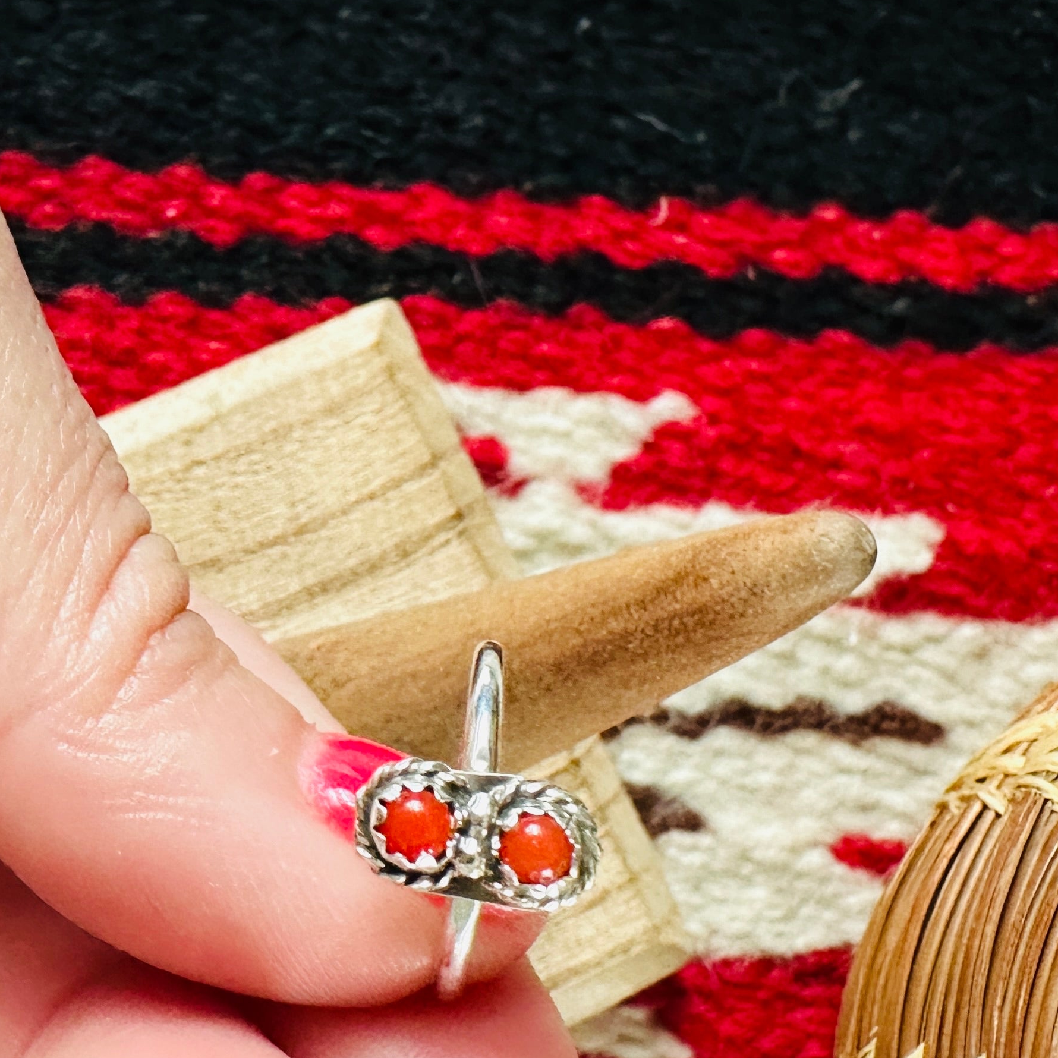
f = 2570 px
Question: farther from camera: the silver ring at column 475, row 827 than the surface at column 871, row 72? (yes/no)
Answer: no

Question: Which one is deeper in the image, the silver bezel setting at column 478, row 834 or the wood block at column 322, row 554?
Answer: the wood block

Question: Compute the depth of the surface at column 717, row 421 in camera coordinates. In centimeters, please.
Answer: roughly 23.9 centimeters

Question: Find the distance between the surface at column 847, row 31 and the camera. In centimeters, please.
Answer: roughly 24.5 centimeters

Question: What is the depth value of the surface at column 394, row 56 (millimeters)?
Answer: roughly 243 millimeters

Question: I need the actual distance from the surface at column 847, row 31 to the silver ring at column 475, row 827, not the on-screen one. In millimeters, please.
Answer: roughly 126 millimeters

